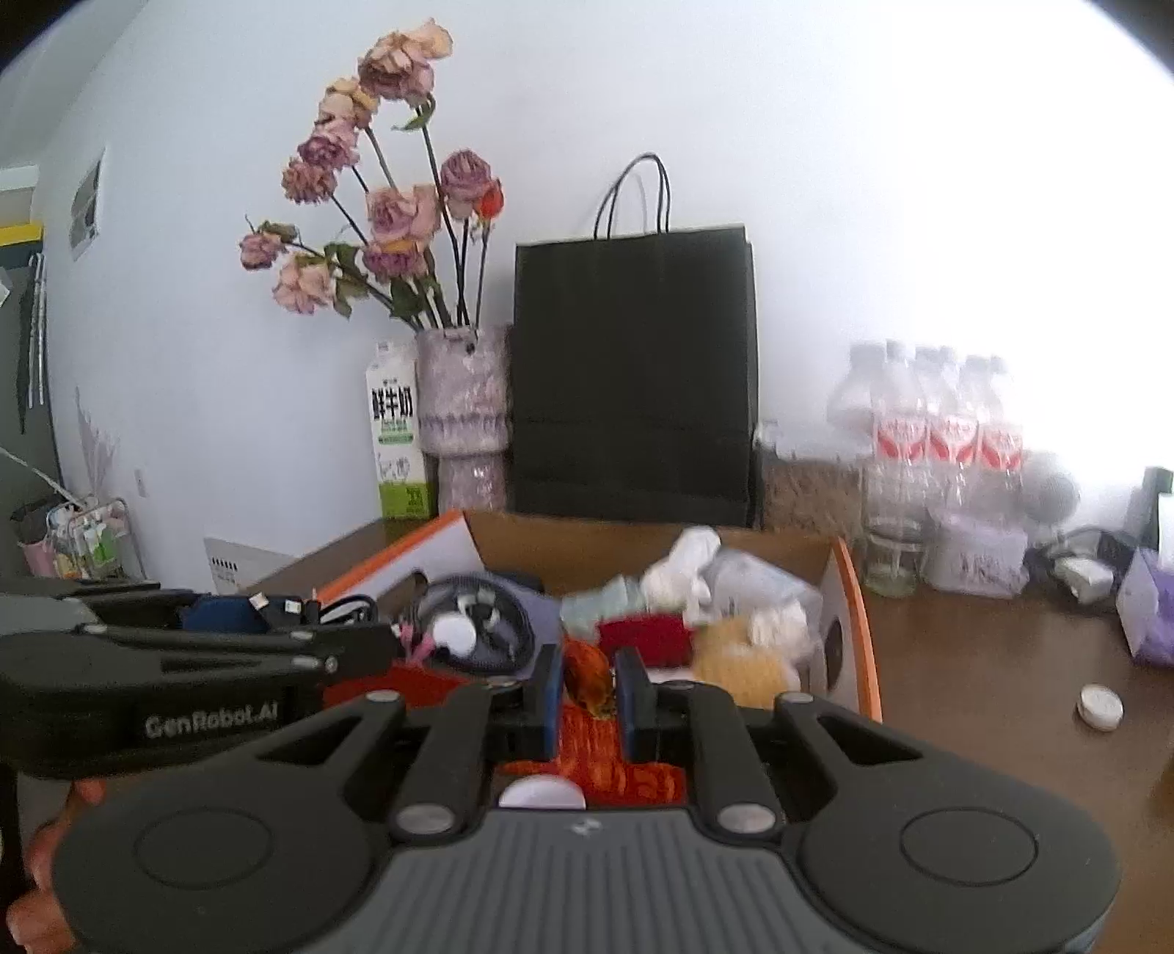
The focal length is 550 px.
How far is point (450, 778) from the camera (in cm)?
6.4
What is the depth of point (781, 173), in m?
0.48
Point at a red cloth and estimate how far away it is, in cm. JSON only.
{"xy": [662, 637], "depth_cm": 29.1}
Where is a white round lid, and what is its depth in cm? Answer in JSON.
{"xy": [454, 630], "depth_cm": 34.1}
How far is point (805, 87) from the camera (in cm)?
43.0
